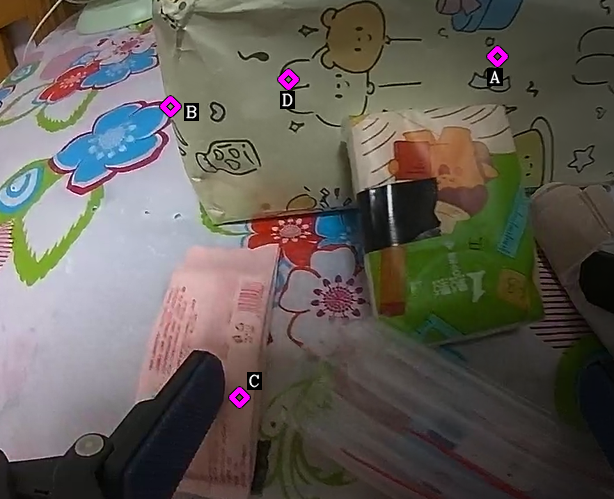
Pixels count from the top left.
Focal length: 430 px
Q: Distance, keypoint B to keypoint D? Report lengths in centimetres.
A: 4.2 cm
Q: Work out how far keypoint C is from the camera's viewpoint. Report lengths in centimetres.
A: 12.1 cm
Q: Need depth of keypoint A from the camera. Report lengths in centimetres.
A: 12.0 cm
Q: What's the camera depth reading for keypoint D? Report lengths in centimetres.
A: 12.5 cm
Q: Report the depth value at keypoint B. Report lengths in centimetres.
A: 13.5 cm
